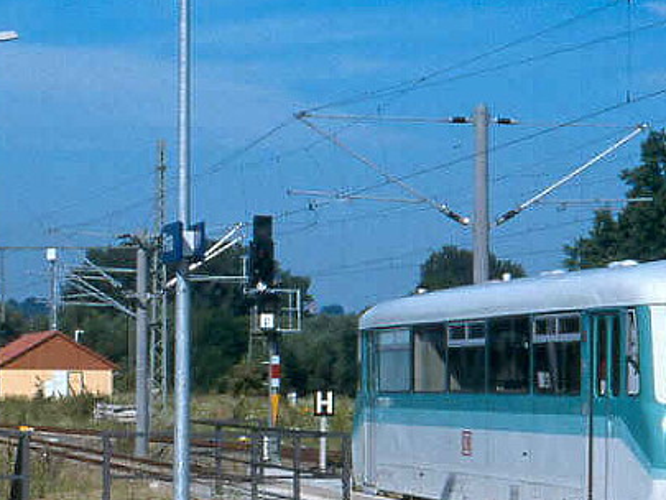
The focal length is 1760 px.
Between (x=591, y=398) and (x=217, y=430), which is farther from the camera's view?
(x=217, y=430)

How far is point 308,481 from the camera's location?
31.3 meters

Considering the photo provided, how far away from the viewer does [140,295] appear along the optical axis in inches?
1584

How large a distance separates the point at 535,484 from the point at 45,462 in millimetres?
15860

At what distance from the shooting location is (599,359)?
1856cm

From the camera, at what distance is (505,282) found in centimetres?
2192

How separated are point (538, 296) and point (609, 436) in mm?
2603

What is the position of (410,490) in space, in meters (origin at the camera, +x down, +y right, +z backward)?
(3.29, 1.05, -24.17)

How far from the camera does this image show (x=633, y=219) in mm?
74531

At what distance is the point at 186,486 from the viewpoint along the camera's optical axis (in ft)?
56.7

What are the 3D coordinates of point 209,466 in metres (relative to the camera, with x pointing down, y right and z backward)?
(4.25, -2.41, -34.43)

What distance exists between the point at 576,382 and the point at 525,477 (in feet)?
6.07

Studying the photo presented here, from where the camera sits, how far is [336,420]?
49211 millimetres

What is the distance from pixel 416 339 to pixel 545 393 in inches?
179

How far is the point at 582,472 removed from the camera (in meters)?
18.9

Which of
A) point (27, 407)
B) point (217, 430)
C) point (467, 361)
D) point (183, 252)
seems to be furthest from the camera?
point (27, 407)

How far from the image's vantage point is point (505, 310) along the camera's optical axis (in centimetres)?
2115

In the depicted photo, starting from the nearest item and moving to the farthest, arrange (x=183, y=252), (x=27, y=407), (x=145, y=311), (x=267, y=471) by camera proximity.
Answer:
(x=183, y=252)
(x=267, y=471)
(x=145, y=311)
(x=27, y=407)

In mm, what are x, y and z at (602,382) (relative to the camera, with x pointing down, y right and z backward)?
(1364, 2754, -18428)

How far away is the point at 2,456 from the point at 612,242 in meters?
43.0

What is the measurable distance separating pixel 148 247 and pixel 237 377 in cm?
2831

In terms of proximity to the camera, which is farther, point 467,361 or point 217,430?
point 217,430

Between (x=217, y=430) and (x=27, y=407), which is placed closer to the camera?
(x=217, y=430)
